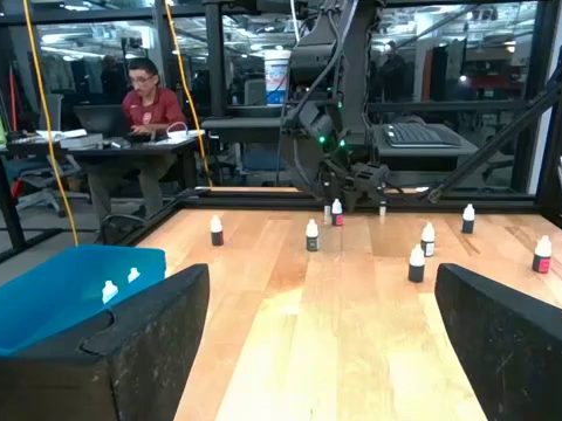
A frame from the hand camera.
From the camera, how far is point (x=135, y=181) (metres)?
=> 2.14 m
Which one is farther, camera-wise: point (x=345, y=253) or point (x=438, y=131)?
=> Point (x=438, y=131)
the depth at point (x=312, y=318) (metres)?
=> 0.42 m
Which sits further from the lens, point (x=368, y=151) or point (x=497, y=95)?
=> Point (x=497, y=95)
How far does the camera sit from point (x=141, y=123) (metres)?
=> 2.20 m
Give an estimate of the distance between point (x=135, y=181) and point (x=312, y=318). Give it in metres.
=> 1.94 m
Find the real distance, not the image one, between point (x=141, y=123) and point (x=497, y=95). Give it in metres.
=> 2.47 m
